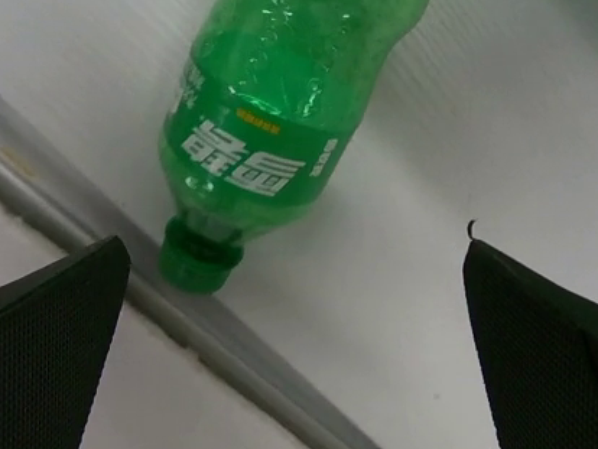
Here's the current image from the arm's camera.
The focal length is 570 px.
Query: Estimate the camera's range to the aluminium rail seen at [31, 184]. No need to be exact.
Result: about 9 in
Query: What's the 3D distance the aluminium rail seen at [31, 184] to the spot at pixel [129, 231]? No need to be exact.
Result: about 2 in
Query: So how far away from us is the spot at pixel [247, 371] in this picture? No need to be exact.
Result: about 11 in
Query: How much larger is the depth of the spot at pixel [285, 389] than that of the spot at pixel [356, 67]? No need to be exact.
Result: about 4 in
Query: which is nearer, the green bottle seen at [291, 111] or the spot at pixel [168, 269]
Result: the green bottle seen at [291, 111]
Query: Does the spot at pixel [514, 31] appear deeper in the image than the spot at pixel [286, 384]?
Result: no
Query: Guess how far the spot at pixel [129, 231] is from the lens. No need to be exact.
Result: about 10 in
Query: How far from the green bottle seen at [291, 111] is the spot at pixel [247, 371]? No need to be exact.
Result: about 6 in
